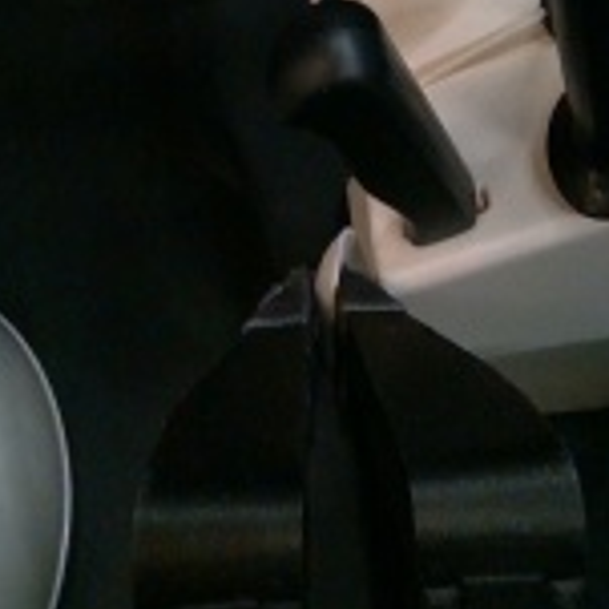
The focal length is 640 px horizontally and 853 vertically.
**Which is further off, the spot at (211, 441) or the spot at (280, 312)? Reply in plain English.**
From the camera's viewpoint, the farther of the spot at (211, 441) and the spot at (280, 312) is the spot at (280, 312).

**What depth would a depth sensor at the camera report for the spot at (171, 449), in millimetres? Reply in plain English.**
The depth at the spot at (171, 449) is 81 millimetres.

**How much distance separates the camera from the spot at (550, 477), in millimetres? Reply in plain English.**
The distance from the camera to the spot at (550, 477) is 76 millimetres.

